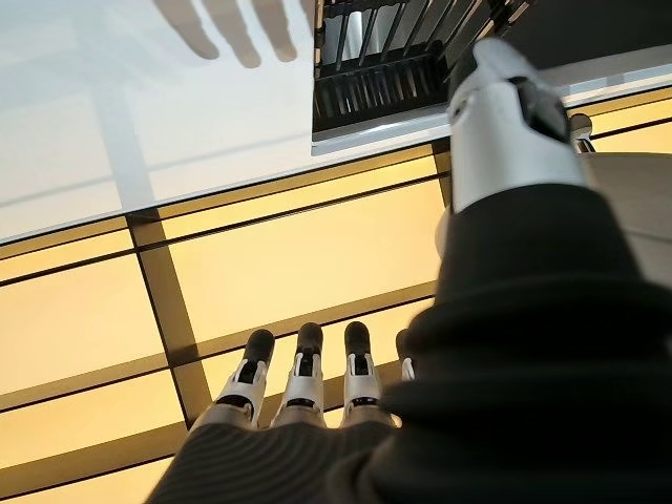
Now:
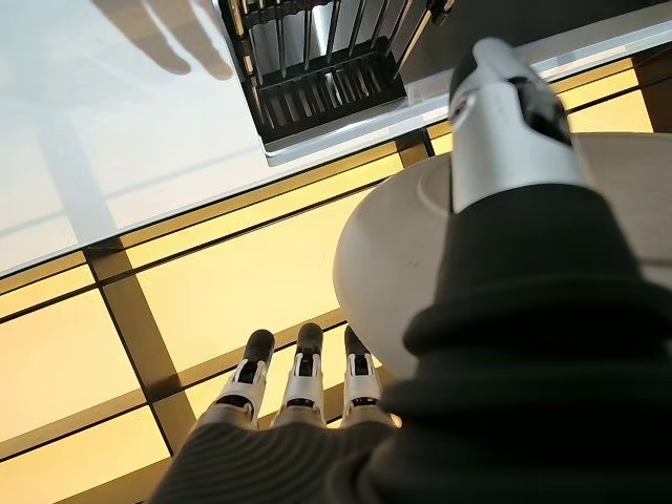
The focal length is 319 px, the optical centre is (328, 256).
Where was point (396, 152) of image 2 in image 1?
[431, 155]
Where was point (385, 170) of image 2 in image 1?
[419, 171]
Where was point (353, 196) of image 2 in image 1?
[384, 194]
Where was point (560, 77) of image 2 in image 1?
[608, 97]
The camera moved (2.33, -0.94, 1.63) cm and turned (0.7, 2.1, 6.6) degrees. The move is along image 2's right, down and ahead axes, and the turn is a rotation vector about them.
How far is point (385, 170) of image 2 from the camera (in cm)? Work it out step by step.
Match in image 1: (419, 171)
Lens distortion: small
Corrected for the turn = (419, 171) rotated by (-0.7, -2.1, -6.6) degrees = (396, 167)
Shift in x = 396 − 385 = 11 px
Pixels from centre = 396 − 328 = 68 px
Depth = (focal length × move right − pixels from centre × move ahead) ÷ shift = (319 × 2.33 − 68 × 1.63) ÷ 11 = (743.27 − 110.84) ÷ 11 = 632.43 ÷ 11 = 57.5 cm
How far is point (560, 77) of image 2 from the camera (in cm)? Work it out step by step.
Match in image 1: (608, 97)
Lens distortion: small
Corrected for the turn = (608, 97) rotated by (-0.7, -2.1, -6.6) degrees = (567, 77)
Shift in x = 567 − 560 = 7 px, too small to triangulate
Estimated depth ≈ 51.2 cm
